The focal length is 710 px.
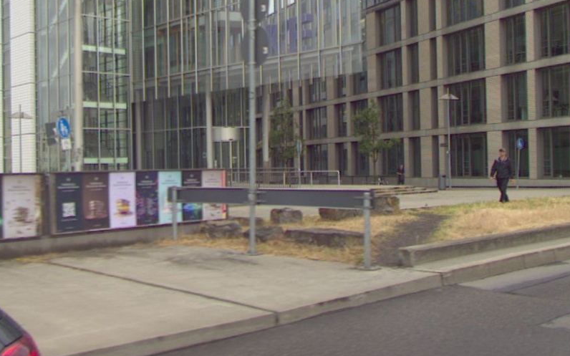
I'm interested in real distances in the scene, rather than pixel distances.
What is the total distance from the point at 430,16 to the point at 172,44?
2081 centimetres

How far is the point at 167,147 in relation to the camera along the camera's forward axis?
5057 centimetres

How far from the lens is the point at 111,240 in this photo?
10861mm

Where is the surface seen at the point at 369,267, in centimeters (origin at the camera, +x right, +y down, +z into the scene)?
(100, 105, 900)

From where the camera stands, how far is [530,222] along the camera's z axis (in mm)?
12534

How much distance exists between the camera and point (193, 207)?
12.2 meters

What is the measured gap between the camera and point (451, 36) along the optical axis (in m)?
56.6

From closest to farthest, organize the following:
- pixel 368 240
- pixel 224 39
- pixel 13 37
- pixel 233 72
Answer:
1. pixel 368 240
2. pixel 233 72
3. pixel 224 39
4. pixel 13 37

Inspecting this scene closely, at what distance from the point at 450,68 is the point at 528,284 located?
160ft

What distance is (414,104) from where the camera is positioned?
60018 mm

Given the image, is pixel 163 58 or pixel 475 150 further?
pixel 475 150

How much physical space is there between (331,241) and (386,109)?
54.0 metres

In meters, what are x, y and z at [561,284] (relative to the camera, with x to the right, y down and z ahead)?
(3.24, 1.21, 9.14)

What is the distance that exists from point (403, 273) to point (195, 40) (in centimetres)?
3995

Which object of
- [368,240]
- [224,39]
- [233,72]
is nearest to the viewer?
[368,240]

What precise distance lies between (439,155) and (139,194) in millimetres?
48211

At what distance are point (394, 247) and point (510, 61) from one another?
4272 cm

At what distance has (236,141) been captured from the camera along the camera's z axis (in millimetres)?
48264

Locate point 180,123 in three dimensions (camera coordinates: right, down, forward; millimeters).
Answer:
(-7410, -3694, 49578)

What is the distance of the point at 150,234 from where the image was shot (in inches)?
452

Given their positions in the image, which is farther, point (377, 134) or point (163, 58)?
point (377, 134)

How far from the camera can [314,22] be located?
4271cm

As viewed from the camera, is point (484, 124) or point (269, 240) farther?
point (484, 124)
